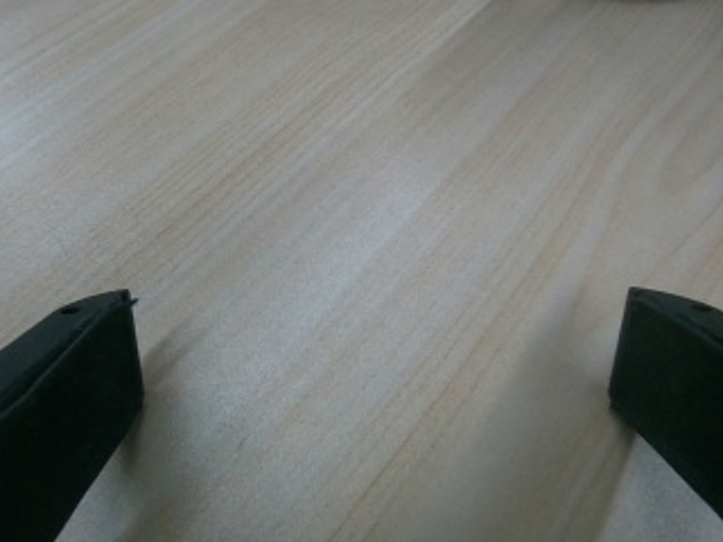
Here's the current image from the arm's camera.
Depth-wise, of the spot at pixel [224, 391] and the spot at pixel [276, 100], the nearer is the spot at pixel [224, 391].
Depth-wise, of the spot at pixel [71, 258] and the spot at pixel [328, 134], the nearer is the spot at pixel [71, 258].
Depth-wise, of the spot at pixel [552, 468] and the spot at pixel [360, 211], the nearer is the spot at pixel [552, 468].
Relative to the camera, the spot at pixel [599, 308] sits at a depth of 11 cm.
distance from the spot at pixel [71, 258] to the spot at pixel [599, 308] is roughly 12 cm
